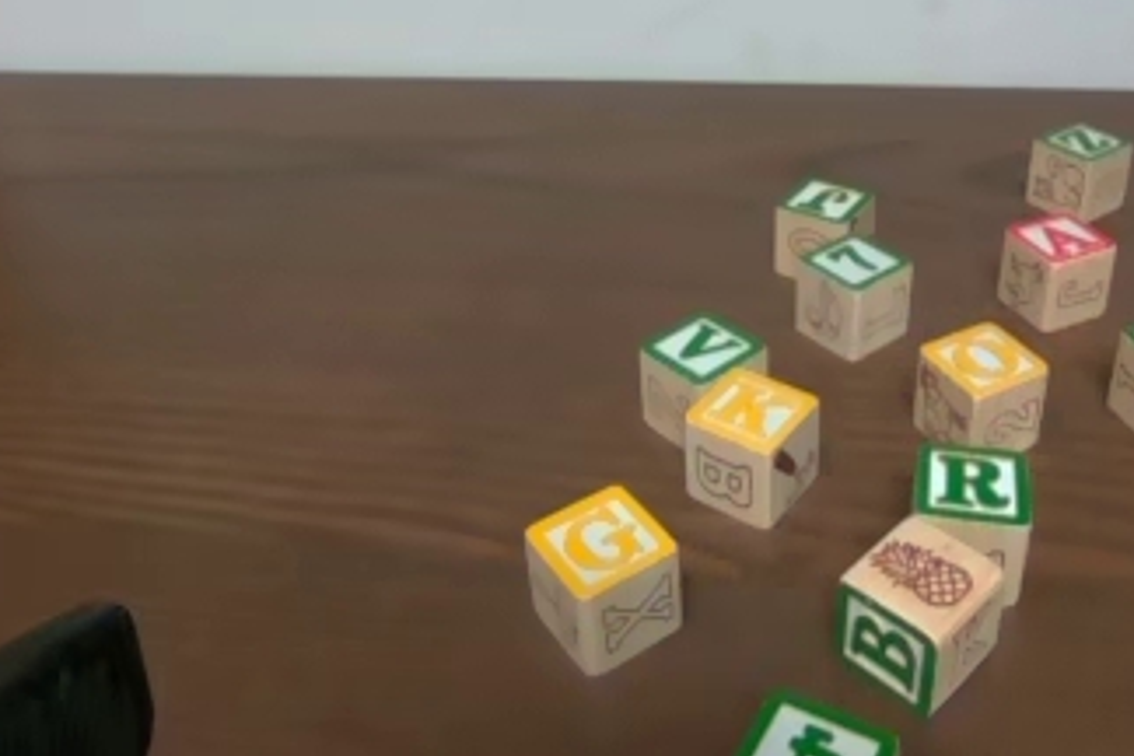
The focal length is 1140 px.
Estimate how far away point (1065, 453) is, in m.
0.36
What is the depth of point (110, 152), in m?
0.57
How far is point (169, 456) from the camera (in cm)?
37.1
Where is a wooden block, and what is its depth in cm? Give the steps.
Pixel: (600, 547)
Edge pixels: (571, 508), (642, 649)
Size in pixels = √((642 - 571)² + (649 - 508)²) = 158 px
True size ≈ 4.0 cm
Distance from the camera = focal length × true size / size in pixels = 1140 × 4.0 / 158 = 28.9 cm
